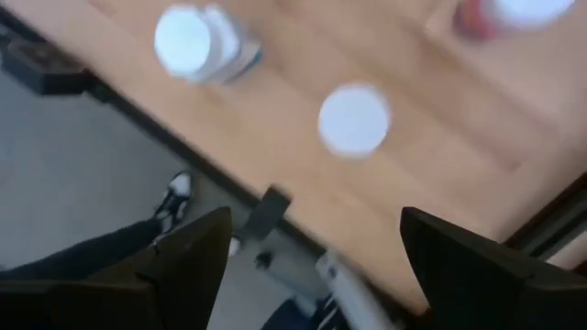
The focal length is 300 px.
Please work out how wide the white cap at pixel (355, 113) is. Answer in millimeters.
About 44 millimeters
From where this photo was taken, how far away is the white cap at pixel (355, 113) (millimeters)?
About 183 millimeters
